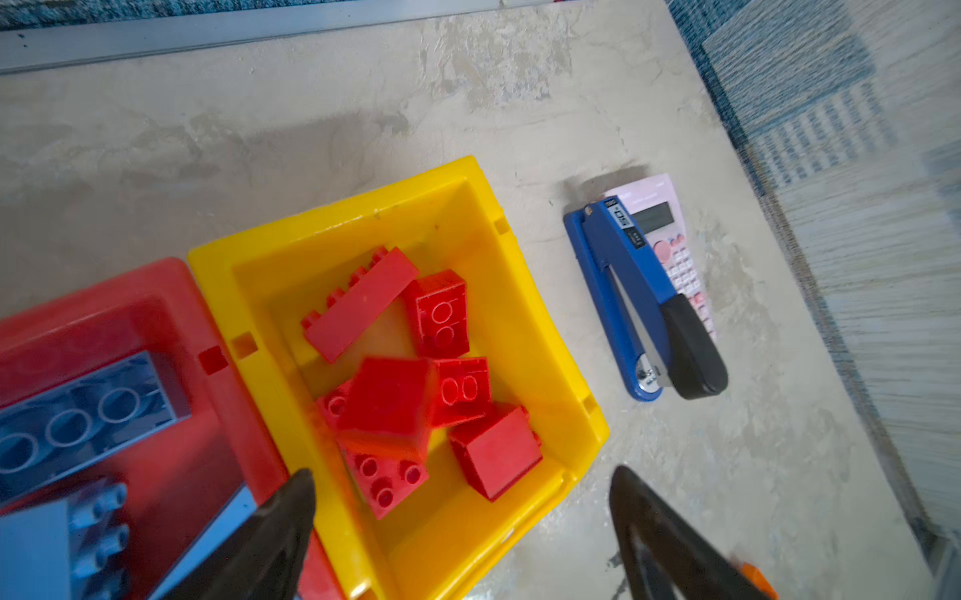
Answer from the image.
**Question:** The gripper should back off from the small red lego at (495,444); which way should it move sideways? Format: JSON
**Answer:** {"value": "left"}

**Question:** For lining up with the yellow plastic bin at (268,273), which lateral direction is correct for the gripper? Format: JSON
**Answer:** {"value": "left"}

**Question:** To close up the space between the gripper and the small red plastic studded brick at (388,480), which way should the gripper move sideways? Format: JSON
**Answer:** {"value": "left"}

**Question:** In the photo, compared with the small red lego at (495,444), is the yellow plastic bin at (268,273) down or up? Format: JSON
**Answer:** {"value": "up"}

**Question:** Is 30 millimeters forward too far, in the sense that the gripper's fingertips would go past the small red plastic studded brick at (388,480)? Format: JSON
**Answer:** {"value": false}

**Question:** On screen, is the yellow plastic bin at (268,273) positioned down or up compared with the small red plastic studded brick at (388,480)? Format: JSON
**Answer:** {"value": "up"}

